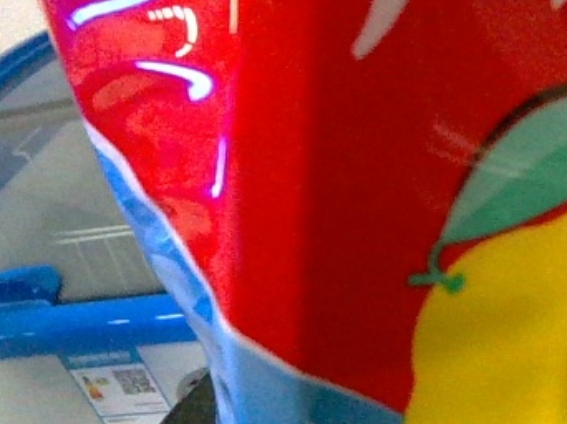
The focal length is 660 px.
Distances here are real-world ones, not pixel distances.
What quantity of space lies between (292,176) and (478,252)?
0.018 m

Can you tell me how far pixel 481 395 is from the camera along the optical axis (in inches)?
2.46

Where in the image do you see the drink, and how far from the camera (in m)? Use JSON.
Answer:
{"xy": [385, 121], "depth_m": 0.056}

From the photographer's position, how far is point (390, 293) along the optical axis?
60mm

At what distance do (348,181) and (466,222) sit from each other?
11 millimetres

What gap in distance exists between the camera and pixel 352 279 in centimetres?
6.0

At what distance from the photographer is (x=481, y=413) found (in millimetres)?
63

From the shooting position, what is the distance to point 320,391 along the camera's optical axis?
6.3 centimetres

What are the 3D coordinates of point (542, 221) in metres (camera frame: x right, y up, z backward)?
(0.024, -0.001, -0.059)

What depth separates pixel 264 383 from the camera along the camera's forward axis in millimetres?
64

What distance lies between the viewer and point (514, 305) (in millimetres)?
60

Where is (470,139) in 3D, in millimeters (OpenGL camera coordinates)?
(16, 6, -57)

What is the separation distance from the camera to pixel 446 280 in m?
0.060
